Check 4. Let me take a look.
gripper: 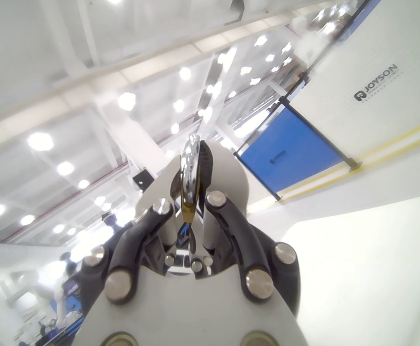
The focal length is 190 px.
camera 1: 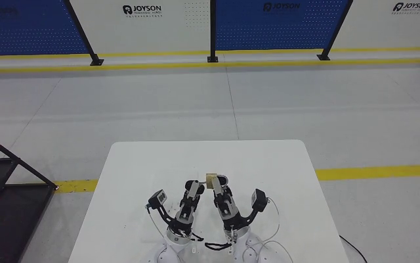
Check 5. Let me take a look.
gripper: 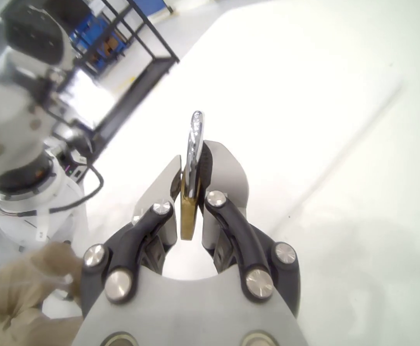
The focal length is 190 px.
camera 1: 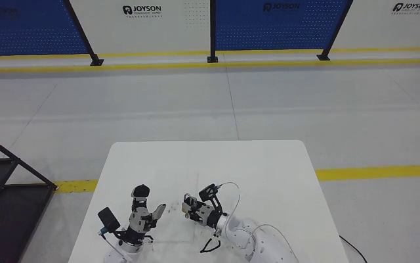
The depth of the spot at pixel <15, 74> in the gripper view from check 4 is 7.6ft.
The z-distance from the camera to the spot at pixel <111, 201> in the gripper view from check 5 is 1.2ft.
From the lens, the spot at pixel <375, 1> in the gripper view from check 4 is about 4.0ft away.
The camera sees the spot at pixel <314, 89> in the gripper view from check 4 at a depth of 6.3ft.
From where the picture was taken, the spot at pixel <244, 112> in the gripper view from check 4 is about 22.9ft away.
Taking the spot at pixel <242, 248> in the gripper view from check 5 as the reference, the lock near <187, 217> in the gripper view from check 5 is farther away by 0.1ft.
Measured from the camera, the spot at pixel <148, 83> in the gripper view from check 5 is 3.3ft away.
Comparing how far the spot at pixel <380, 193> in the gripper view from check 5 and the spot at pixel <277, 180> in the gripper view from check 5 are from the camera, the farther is the spot at pixel <277, 180> in the gripper view from check 5.
